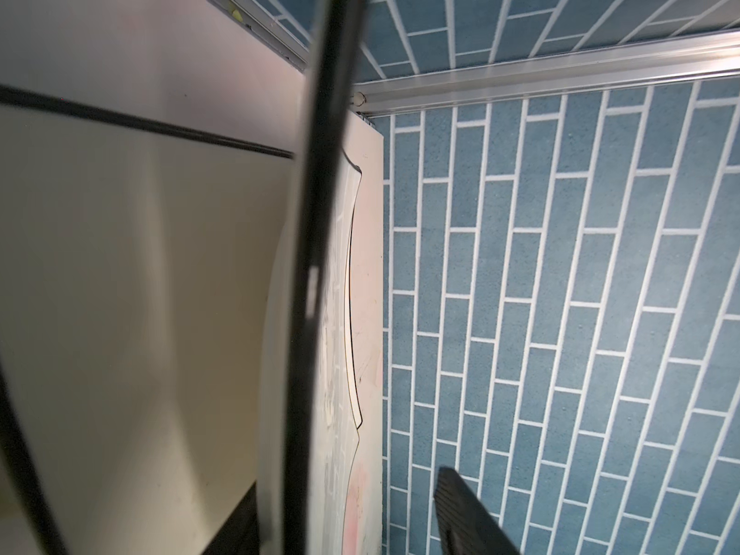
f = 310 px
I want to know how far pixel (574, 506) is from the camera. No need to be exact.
493 mm.
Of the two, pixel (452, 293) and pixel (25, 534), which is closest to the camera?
Pixel (25, 534).
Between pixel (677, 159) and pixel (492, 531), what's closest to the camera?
Pixel (492, 531).
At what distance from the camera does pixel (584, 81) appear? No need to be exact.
389 mm.
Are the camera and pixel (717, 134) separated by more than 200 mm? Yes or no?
Yes.
